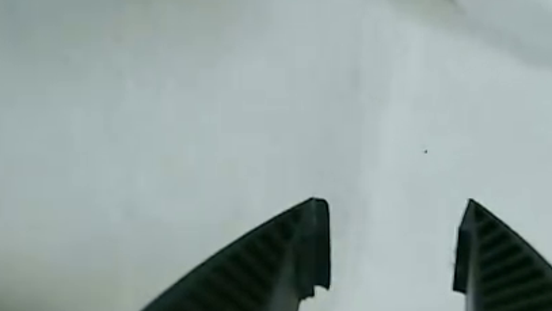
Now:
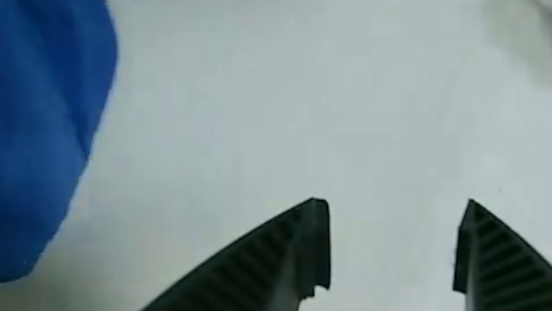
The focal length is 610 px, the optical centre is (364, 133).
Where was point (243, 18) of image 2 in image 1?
[117, 19]
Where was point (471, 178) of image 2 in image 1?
[383, 135]
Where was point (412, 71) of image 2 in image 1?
[298, 39]
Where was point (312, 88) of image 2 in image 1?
[202, 76]
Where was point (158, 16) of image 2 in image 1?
[33, 34]
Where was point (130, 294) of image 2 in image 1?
out of view
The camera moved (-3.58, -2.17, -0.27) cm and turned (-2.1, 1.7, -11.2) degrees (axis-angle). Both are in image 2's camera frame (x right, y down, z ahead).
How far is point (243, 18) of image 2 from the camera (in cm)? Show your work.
In image 1: (117, 19)
Lens distortion: small
With the camera's turn undone = (117, 19) rotated by (2.1, -1.7, 11.2) degrees = (123, -54)
Shift in x = 123 - 243 = -120 px
Pixels from centre = 123 - 364 = -241 px
Depth = (focal length × move right - pixels from centre × move ahead) / shift = (610 × (-3.58) - (-241) × (-0.27)) / (-120) = (-2183.8 - 65.07) / (-120) = -2248.87 / (-120) = 18.7 cm
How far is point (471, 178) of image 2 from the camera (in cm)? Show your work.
In image 1: (383, 135)
Lens distortion: small
With the camera's turn undone = (383, 135) rotated by (2.1, -1.7, 11.2) degrees = (366, 115)
Shift in x = 366 - 471 = -105 px
Pixels from centre = 366 - 364 = 2 px
Depth = (focal length × move right - pixels from centre × move ahead) / shift = (610 × (-3.58) - 2 × (-0.27)) / (-105) = (-2183.8 - (-0.54)) / (-105) = -2183.26 / (-105) = 20.8 cm
